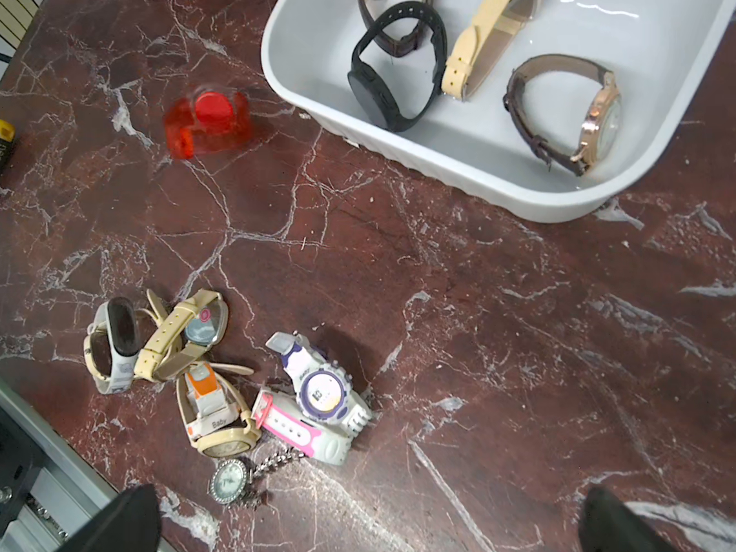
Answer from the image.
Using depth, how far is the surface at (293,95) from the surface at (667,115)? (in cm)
19.9
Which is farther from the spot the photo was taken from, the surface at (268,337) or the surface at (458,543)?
surface at (268,337)
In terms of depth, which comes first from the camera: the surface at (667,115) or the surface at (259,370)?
surface at (667,115)
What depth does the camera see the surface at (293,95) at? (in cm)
26.8
